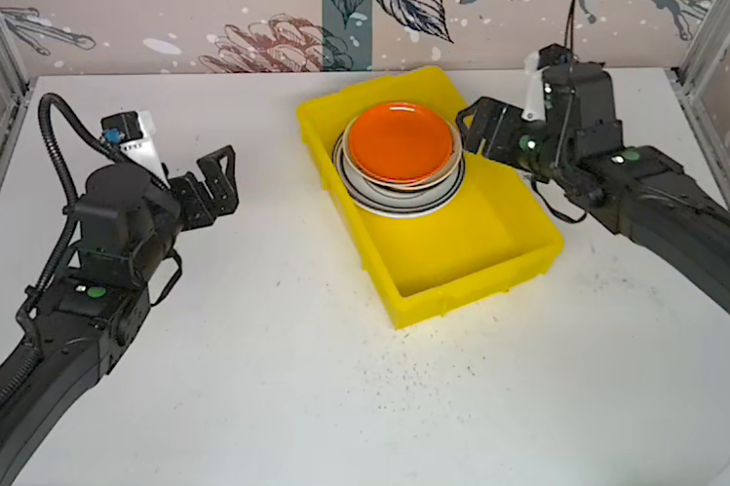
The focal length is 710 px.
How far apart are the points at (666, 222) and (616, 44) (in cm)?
73.7
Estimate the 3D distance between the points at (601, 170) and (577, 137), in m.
0.05
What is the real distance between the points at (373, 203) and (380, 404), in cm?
27.6
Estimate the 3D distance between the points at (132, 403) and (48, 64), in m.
0.66
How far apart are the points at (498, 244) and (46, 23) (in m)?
0.83
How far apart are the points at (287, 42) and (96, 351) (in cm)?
76.0
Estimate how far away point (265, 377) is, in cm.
91.0
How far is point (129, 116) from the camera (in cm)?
73.0
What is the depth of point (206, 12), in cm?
120.2
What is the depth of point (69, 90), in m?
1.26
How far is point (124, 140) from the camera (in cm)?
72.3
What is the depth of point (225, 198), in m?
0.76
